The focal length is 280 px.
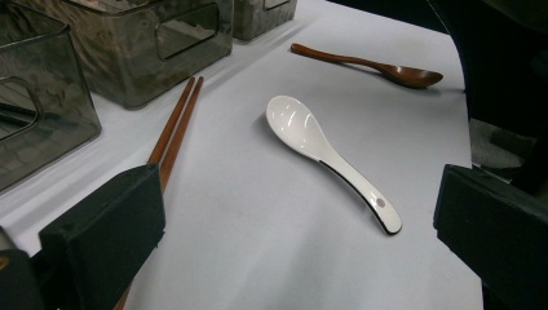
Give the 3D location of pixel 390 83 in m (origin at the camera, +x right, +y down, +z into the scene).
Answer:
(0.139, -0.086, 0.333)

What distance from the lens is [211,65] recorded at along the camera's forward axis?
29.9cm

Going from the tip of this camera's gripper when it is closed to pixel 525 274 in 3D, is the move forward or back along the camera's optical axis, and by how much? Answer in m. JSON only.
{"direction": "back", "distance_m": 0.050}

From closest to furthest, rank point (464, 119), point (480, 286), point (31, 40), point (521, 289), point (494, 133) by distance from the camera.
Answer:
point (521, 289)
point (31, 40)
point (480, 286)
point (464, 119)
point (494, 133)

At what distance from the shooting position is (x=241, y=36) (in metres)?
0.34

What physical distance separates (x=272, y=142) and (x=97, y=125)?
5.06 inches

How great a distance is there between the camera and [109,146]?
0.20 metres

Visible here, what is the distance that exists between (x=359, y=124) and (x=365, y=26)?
278 millimetres

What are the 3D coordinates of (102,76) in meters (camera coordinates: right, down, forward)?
(-0.133, -0.061, 0.217)

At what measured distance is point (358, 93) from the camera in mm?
304

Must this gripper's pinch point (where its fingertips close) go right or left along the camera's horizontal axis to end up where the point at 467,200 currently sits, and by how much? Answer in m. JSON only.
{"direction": "right", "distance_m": 0.043}

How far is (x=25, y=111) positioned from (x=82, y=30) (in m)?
0.07

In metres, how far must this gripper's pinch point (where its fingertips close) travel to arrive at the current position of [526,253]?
0.07

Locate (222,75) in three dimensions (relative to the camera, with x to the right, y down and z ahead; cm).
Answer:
(-5.3, -8.2, 28.8)

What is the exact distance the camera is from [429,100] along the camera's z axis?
0.32 meters

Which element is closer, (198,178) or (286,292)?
(286,292)

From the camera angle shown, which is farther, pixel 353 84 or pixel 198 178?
pixel 353 84

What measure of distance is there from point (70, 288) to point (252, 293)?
10.5cm

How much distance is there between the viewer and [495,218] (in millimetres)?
69

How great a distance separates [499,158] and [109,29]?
1.50 meters

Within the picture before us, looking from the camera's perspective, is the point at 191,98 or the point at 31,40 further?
the point at 191,98

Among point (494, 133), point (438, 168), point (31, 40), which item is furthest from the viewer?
point (494, 133)

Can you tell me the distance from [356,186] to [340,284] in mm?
64

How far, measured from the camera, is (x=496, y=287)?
0.07 metres

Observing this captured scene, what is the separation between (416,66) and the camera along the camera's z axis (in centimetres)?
37.8

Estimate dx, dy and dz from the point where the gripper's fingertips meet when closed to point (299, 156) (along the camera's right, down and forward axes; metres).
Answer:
(0.010, -0.006, 0.107)

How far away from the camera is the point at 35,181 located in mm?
170
